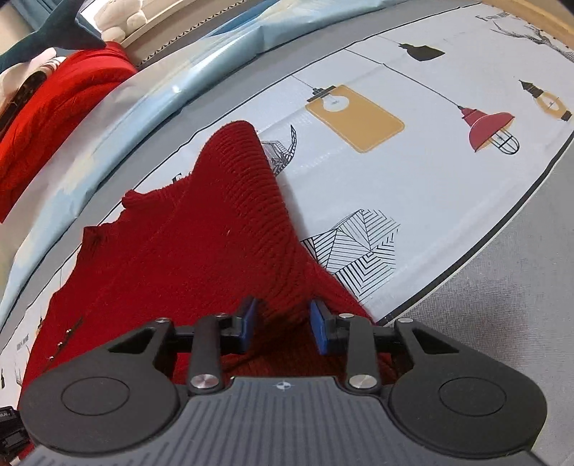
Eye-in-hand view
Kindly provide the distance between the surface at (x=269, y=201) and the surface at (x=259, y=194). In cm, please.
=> 0.9 centimetres
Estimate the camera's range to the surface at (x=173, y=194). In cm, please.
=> 27.5 centimetres
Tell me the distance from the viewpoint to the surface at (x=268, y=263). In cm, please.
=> 16.2 centimetres
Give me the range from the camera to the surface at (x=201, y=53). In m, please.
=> 0.447 metres
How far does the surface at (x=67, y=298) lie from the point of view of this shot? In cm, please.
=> 29.1 centimetres
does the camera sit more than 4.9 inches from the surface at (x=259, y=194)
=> yep
